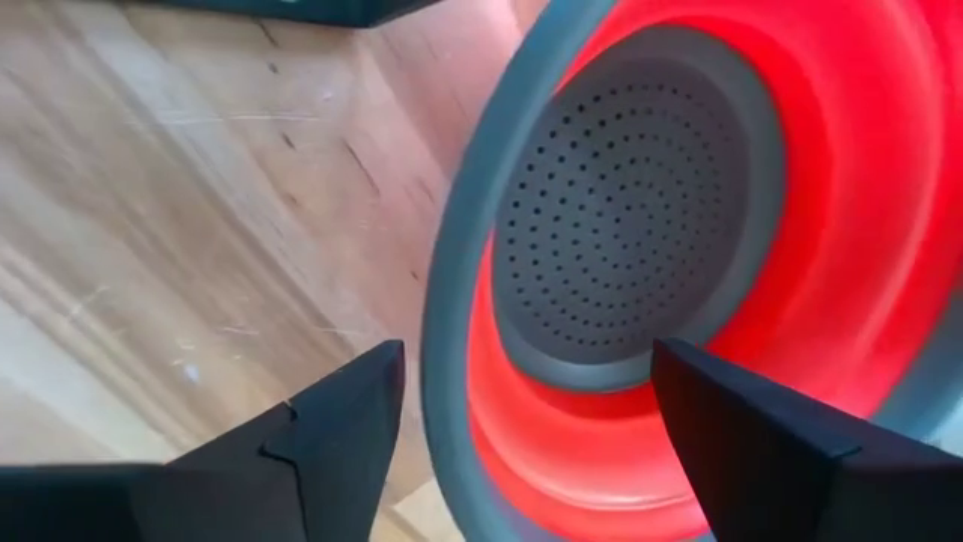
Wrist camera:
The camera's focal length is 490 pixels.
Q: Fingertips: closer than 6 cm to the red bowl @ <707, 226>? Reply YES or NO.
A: NO
